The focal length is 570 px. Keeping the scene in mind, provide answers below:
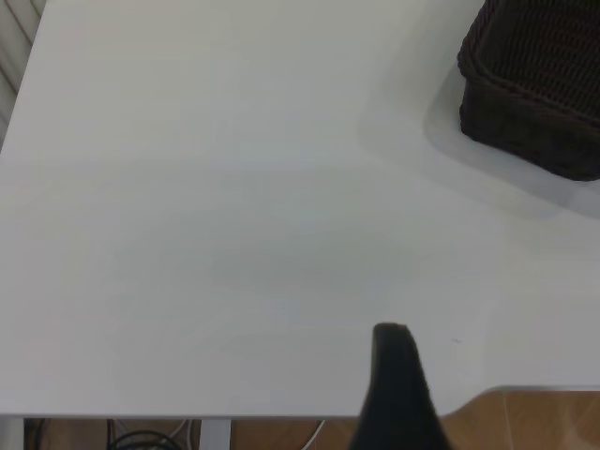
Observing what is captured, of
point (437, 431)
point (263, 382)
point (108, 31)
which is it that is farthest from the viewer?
point (108, 31)

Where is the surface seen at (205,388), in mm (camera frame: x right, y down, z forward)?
(-80, 125, 458)

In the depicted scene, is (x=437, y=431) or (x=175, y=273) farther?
(x=175, y=273)

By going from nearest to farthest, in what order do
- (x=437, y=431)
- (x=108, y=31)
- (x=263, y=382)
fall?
(x=437, y=431)
(x=263, y=382)
(x=108, y=31)

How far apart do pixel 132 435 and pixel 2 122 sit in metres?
0.99

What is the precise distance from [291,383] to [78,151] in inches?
11.89

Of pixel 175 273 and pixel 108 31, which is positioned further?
pixel 108 31

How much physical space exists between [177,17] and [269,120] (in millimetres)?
172

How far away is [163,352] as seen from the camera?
1.546ft

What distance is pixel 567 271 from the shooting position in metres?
0.51

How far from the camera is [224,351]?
18.59 inches

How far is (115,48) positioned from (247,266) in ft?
0.95

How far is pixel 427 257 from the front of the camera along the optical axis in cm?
51.3

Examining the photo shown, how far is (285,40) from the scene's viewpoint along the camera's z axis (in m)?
0.62

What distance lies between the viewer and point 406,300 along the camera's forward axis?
495 mm

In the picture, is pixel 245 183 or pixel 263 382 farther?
pixel 245 183

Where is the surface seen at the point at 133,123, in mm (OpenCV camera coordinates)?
(-171, -108, 572)

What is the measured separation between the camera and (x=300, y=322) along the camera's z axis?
484mm

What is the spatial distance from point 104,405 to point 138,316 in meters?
0.07

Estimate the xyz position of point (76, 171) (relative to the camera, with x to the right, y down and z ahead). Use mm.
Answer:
(-217, -57, 545)

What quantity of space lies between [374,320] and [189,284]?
0.16m

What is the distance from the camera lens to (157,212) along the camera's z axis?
20.80 inches

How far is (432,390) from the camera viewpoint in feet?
1.51
